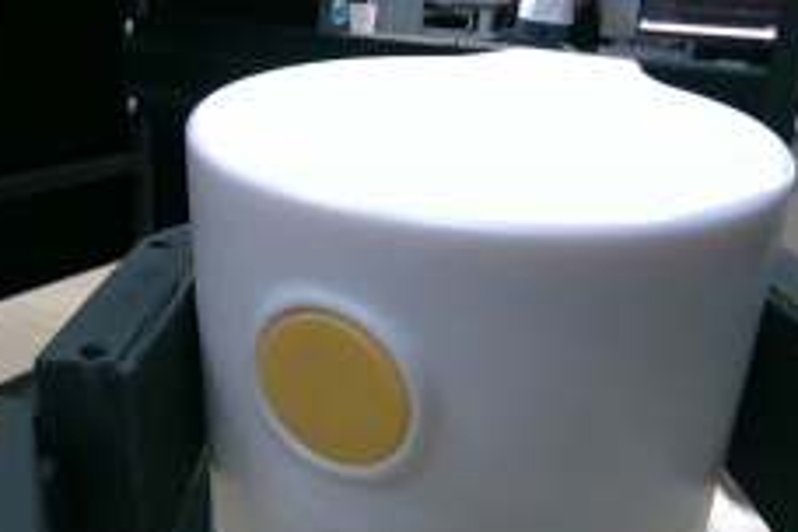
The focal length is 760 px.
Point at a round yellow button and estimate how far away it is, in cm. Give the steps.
Pixel: (334, 386)
Edges: (268, 322), (394, 449)
Span in pixels = sqrt((394 - 268)^2 + (449 - 322)^2) = 179 px
True span ≈ 1.4 cm
Depth = focal length * true span / span in pixels = 760 * 1.4 / 179 = 5.9 cm
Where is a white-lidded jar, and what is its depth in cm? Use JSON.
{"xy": [488, 327], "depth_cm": 5.5}
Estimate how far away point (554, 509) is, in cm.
6.1
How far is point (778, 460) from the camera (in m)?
0.078
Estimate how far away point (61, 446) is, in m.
0.069
